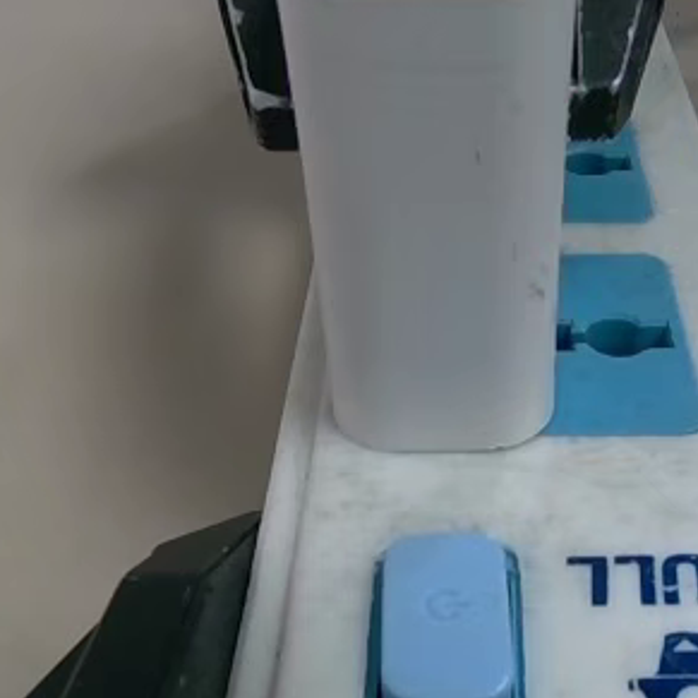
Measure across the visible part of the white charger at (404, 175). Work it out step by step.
Physical size ≈ 2.1 cm
Edges: (303, 175), (562, 175)
Size in the image = 562 - 303 = 259 px
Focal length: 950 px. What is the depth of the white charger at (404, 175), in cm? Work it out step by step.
Distance = focal length · physical size / size in the image = 950 · 2.1 / 259 = 7.7 cm
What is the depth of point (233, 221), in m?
0.18
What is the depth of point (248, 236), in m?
0.18
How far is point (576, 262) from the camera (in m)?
0.12
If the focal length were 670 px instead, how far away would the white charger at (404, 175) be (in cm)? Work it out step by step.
Distance = focal length · physical size / size in the image = 670 · 2.1 / 259 = 5.4 cm
